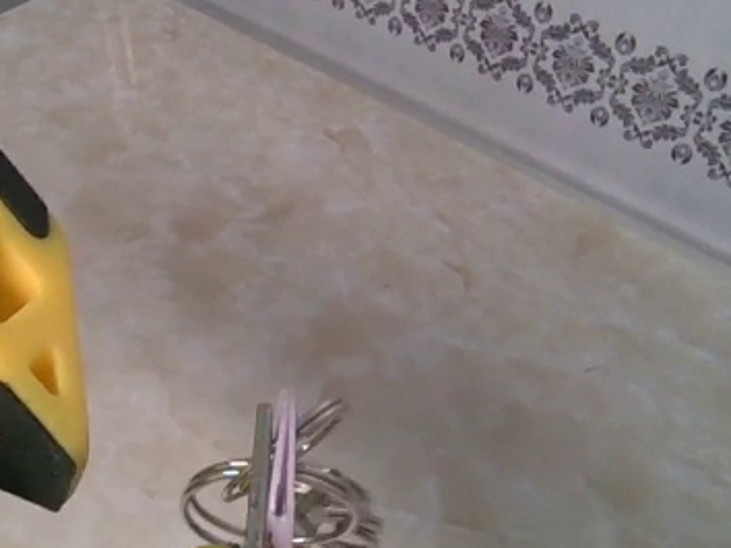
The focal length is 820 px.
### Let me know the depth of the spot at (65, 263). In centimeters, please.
11.7

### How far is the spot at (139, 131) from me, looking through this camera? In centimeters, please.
61.5

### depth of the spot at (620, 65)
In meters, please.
0.562

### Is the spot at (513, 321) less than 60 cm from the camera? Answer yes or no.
yes

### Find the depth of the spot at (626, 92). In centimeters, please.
56.8

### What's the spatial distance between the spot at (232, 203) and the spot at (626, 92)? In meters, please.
0.275

